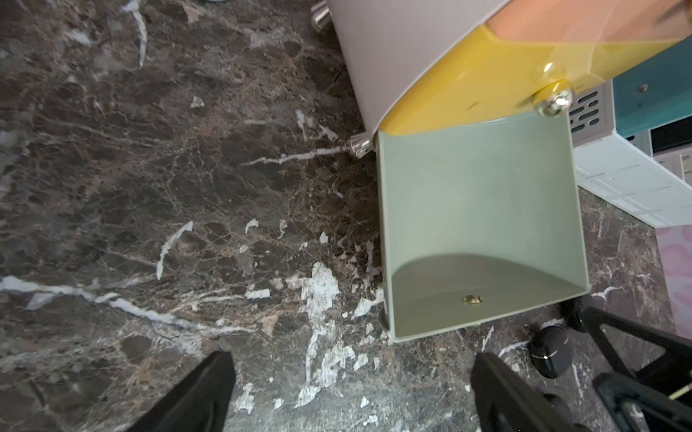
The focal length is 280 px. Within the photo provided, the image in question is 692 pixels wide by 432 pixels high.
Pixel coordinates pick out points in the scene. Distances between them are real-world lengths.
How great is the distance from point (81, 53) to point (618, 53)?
1.138 ft

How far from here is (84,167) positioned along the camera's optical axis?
7.66 inches

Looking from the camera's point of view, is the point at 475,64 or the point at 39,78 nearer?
the point at 475,64

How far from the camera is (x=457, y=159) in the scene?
0.27 m

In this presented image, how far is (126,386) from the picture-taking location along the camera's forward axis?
7.36 inches

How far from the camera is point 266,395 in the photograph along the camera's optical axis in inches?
8.54

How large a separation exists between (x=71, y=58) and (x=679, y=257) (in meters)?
0.92

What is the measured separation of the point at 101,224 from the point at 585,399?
0.54 meters

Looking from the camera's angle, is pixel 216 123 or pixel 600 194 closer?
pixel 216 123

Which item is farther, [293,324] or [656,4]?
[293,324]

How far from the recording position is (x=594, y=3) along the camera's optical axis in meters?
0.10

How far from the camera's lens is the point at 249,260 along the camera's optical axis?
0.740ft

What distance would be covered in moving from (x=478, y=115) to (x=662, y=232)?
0.65m

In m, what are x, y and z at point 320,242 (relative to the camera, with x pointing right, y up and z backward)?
(-0.022, -0.022, -0.250)

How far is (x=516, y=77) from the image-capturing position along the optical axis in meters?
0.15

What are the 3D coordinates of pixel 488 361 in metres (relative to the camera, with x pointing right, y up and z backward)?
(0.046, -0.044, -0.092)

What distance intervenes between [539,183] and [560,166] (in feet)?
0.07

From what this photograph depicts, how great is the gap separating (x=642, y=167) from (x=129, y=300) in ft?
1.82

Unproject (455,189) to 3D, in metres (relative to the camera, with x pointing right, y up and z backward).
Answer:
(0.109, 0.025, -0.276)

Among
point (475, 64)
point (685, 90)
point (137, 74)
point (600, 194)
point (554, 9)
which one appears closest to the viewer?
point (554, 9)

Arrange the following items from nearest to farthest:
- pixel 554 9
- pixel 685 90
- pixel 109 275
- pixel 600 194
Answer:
pixel 554 9 < pixel 109 275 < pixel 685 90 < pixel 600 194

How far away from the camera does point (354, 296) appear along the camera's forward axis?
25.6cm

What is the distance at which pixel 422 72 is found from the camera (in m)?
0.12
